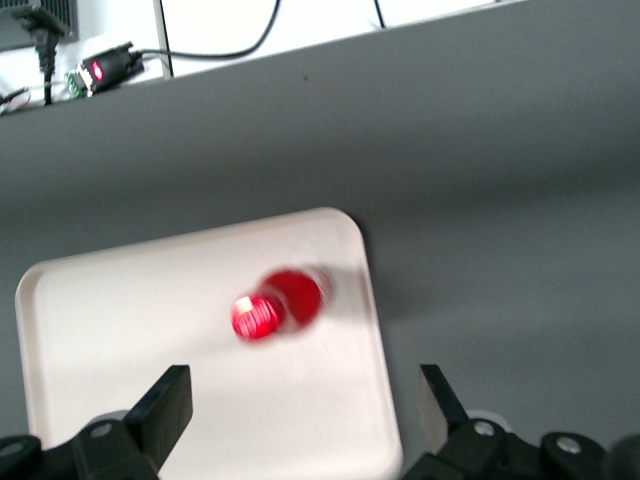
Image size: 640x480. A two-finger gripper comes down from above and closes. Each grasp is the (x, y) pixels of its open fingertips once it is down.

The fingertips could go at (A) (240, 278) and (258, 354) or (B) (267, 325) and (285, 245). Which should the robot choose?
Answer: A

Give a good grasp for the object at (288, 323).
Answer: [[271, 364], [282, 259]]

